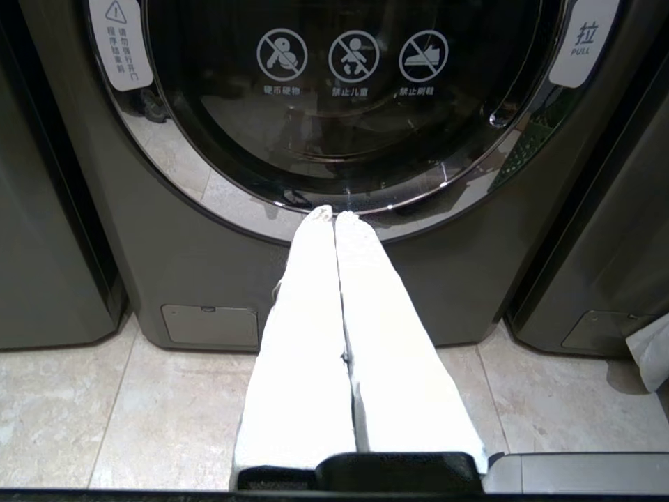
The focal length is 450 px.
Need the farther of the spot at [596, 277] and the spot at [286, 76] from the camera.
spot at [596, 277]
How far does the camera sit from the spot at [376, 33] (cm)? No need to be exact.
47
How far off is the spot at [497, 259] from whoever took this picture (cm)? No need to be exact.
73
